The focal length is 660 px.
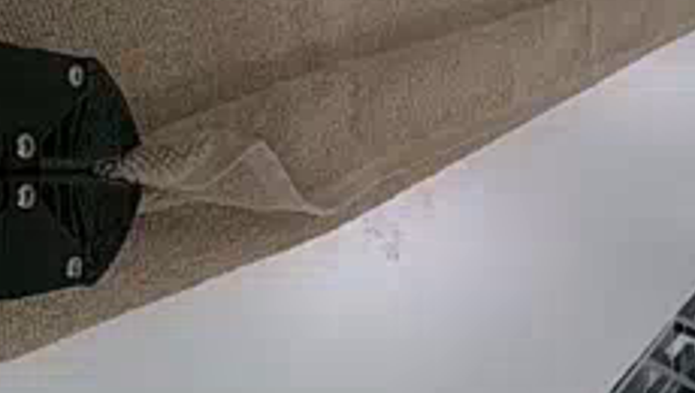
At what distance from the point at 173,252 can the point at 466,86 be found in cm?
17.7

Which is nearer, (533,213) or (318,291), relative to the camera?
(318,291)

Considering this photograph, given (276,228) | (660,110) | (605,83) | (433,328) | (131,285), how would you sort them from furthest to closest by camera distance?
(660,110) > (605,83) > (433,328) > (276,228) > (131,285)

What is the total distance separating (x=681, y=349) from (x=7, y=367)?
300.4cm

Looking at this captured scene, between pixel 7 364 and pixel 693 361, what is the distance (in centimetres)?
295.0

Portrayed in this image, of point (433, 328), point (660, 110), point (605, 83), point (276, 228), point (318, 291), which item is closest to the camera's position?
point (276, 228)

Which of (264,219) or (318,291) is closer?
(264,219)

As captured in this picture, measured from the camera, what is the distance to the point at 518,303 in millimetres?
453

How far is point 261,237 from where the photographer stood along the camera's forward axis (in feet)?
0.93

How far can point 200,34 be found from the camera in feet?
0.82

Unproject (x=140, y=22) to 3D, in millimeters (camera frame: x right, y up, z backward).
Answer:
(-74, 63, -234)

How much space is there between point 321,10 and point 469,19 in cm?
10.0

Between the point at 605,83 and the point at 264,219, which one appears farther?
the point at 605,83

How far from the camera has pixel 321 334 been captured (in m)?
0.34

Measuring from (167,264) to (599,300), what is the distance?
0.39 metres

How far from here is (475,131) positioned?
36.3 cm

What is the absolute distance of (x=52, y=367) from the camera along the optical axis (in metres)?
0.25

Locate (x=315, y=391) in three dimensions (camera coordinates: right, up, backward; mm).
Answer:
(-16, -100, -344)

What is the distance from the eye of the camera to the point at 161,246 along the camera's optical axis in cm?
25.7

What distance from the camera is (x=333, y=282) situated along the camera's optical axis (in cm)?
33.3

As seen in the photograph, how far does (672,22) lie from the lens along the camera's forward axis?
18.54 inches

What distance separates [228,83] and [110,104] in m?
0.08

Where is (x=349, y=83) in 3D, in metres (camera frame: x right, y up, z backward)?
(0.001, 0.051, -0.295)
